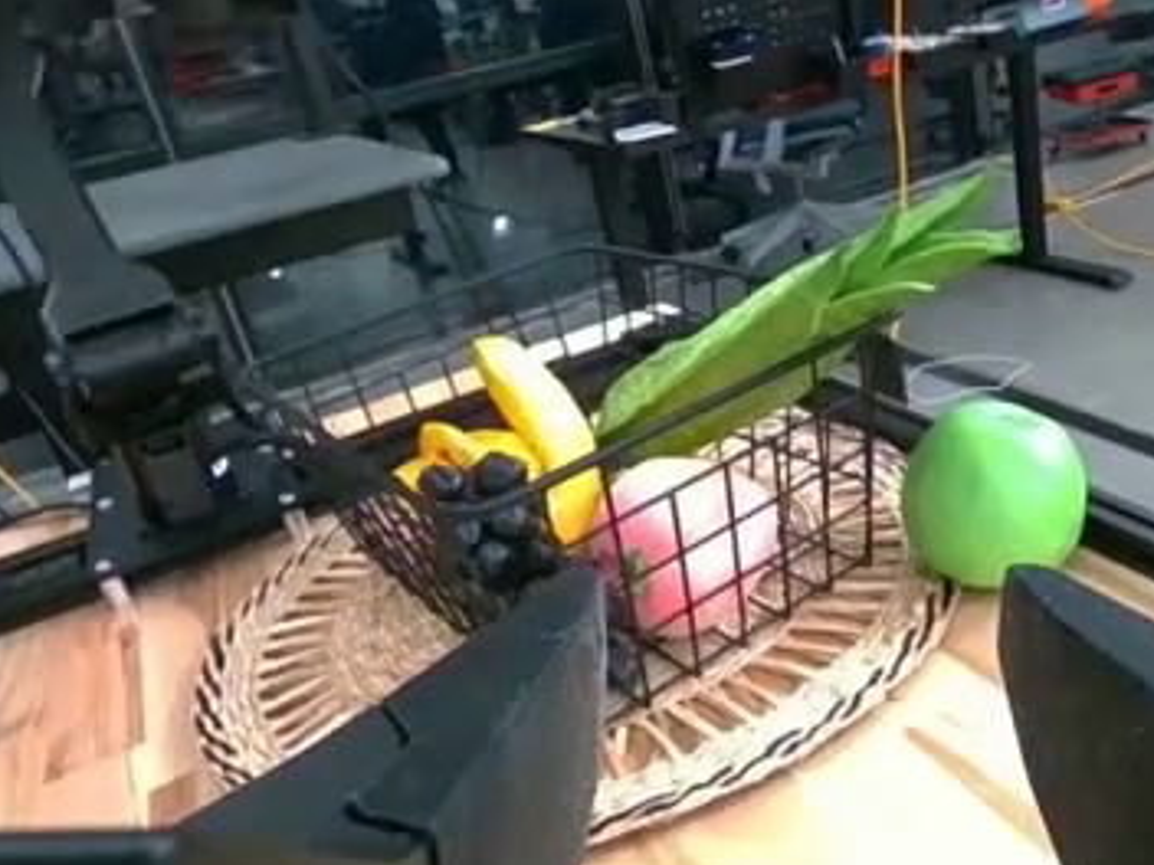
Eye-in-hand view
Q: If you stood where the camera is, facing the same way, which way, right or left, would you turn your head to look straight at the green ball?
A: right
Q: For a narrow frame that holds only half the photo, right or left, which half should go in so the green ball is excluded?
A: left
